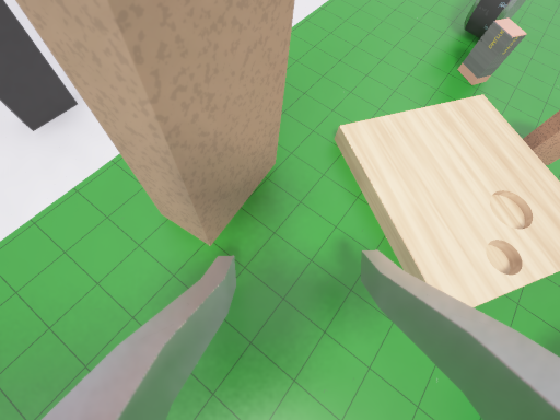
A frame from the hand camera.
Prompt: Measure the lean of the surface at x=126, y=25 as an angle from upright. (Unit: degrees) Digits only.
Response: 0

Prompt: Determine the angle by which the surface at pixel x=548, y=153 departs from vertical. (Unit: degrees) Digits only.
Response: 0

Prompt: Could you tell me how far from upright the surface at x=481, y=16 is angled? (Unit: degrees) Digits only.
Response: 14

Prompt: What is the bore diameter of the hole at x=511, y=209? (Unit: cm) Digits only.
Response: 3.3

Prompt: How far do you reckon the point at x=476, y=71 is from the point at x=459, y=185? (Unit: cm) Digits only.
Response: 16.1

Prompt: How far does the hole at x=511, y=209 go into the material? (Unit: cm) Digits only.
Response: 0.7

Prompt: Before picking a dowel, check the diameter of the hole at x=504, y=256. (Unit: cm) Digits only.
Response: 2.6

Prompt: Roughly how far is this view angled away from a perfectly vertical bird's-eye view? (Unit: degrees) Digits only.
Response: 27

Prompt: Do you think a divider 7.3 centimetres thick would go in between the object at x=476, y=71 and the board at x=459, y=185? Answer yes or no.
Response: no

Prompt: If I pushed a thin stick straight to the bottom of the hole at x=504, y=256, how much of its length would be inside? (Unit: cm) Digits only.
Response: 1.1

